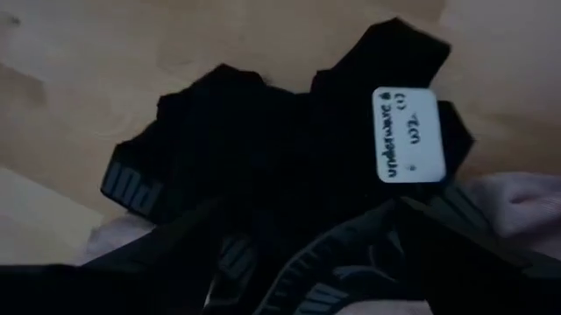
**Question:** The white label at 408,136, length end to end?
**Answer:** I'd put the white label at 408,136 at 4.9 centimeters.

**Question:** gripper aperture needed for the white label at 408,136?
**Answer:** Probably around 3.4 centimeters.

